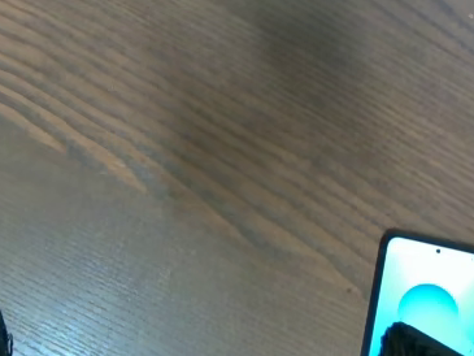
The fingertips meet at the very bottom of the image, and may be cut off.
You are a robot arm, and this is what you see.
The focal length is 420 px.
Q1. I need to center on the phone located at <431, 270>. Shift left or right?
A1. Right

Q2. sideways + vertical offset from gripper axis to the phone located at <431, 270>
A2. 16.2 cm to the right, 9.6 cm down

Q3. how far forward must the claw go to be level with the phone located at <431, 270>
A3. About 16.5 cm

